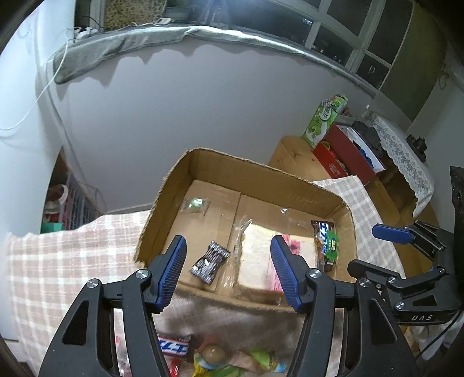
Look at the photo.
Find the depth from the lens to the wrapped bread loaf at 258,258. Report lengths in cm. about 19.0 centimeters
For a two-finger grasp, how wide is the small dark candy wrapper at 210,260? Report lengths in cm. about 2.4 centimeters
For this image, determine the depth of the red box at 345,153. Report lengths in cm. about 66.2 centimeters
